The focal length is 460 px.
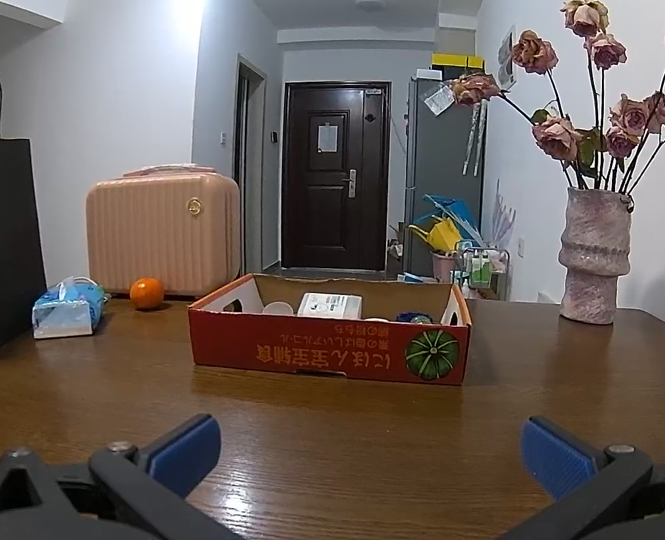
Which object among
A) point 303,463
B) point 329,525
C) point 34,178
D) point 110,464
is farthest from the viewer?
point 34,178

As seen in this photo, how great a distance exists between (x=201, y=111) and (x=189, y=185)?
254.6cm

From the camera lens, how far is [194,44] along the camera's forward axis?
2.857 metres

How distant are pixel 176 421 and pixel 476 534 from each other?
28.7cm

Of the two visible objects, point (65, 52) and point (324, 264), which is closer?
point (65, 52)

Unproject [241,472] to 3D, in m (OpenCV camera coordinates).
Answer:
(-0.073, 0.155, 0.330)

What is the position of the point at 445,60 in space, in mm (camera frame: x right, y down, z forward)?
(825, -1613, 3215)

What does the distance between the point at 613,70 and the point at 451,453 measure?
1.153 metres

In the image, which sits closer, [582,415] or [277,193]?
[582,415]

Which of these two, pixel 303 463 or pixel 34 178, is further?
pixel 34 178

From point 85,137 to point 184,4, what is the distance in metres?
1.207

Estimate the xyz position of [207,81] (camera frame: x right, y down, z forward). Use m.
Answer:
(-0.919, -1.366, 3.089)

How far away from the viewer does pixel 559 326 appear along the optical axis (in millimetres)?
713

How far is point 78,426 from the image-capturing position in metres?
0.379

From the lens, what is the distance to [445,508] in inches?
11.16

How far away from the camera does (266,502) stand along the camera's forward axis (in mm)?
295

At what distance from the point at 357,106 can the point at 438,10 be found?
1.586 m

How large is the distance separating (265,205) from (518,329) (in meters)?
4.297

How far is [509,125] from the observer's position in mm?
2381

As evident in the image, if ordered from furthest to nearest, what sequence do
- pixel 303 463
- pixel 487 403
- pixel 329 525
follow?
1. pixel 487 403
2. pixel 303 463
3. pixel 329 525

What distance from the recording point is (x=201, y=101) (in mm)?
3043

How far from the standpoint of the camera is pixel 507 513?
273mm

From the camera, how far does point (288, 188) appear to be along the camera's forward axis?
16.981ft
